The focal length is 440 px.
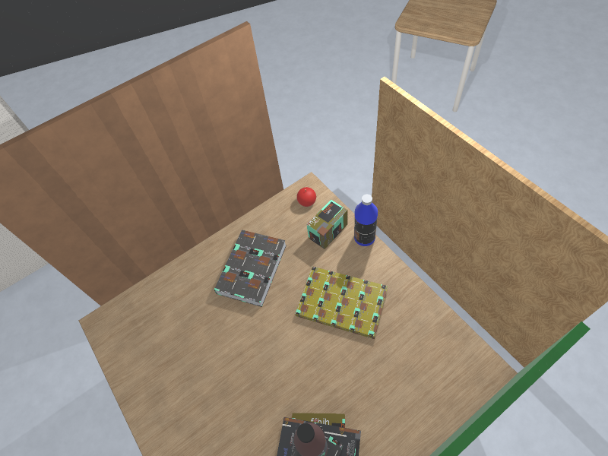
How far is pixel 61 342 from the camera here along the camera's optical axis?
201.3 centimetres

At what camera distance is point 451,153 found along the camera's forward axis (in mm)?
1412

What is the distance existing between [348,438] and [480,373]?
0.393m

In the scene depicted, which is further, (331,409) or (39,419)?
(39,419)

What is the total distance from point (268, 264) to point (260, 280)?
2.40 inches

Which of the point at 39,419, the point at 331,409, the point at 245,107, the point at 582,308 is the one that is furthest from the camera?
the point at 39,419

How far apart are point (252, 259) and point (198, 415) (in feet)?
1.532

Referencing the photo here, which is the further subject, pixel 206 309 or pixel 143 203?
pixel 143 203

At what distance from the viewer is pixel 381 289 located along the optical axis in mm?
1314

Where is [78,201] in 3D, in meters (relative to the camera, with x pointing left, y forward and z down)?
(0.716, 1.410, -0.086)

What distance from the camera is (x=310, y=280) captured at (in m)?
1.349

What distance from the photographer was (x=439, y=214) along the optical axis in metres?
1.671

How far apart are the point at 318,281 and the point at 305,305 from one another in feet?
0.285

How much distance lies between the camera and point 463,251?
5.497 ft

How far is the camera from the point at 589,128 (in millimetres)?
2425

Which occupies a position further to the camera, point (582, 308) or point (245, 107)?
point (245, 107)

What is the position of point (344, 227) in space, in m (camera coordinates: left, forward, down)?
(-0.134, 1.462, -0.001)

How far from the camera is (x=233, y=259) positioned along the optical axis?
4.581 ft

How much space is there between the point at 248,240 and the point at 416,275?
535 millimetres

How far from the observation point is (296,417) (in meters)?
1.151

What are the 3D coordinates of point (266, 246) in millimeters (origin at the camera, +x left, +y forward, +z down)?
(120, 1412, 59)

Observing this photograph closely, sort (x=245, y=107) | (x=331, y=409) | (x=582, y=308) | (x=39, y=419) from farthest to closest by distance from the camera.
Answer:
(x=39, y=419)
(x=245, y=107)
(x=582, y=308)
(x=331, y=409)

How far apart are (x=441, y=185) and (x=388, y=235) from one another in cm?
63.5
